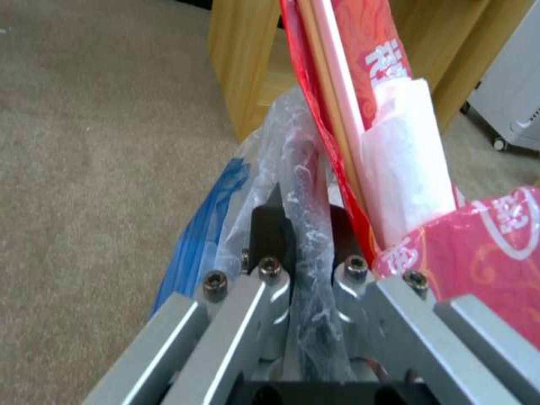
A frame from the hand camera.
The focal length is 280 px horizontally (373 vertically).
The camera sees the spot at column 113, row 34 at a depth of 720 mm.
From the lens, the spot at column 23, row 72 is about 535 mm away.
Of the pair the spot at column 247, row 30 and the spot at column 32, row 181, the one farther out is the spot at column 247, row 30.
